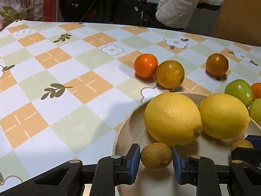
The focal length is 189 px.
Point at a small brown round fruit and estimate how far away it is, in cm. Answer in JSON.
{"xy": [156, 155], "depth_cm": 14.2}
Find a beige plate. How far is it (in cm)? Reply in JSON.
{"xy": [132, 130], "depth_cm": 20.1}
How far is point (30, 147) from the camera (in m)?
0.175
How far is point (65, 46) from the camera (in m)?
0.329
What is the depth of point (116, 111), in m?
0.240
